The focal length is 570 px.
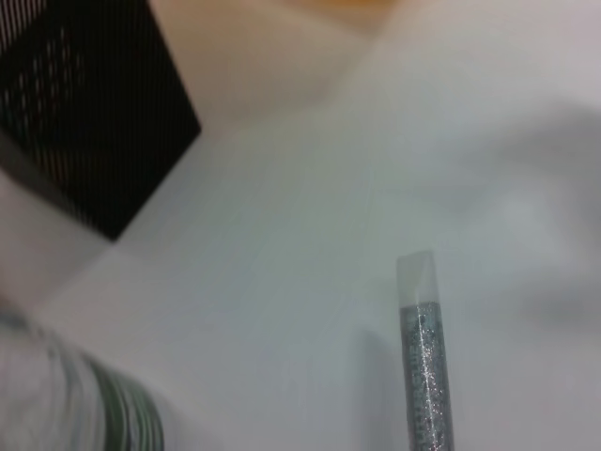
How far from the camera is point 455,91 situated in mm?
286

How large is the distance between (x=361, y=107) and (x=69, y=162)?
0.142 meters

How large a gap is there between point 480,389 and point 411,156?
0.361 ft

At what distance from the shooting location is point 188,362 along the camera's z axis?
244 mm

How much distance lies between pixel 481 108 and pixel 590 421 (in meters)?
0.147

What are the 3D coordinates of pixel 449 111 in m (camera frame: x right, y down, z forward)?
(0.076, -0.057, 0.282)

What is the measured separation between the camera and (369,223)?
262 mm

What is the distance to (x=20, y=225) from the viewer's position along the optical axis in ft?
0.917

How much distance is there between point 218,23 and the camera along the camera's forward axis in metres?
0.319

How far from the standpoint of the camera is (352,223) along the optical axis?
0.862ft

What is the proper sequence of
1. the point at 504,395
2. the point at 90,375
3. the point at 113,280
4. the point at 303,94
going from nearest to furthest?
the point at 90,375 < the point at 504,395 < the point at 113,280 < the point at 303,94

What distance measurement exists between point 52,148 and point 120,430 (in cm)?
10.3

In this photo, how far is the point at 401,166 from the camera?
272mm

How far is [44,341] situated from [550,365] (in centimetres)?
18.6

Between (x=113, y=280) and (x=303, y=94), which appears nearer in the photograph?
(x=113, y=280)

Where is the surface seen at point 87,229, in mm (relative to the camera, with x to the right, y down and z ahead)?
(-99, 1, 275)

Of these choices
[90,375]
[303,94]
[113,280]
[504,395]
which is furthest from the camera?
[303,94]

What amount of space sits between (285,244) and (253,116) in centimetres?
7.4

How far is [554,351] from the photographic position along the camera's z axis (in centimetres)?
23.1

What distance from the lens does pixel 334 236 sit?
0.856 feet

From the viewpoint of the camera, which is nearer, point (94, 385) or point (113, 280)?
point (94, 385)

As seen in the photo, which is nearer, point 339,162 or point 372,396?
point 372,396

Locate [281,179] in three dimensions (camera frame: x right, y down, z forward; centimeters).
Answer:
(-0.6, -2.3, 27.6)
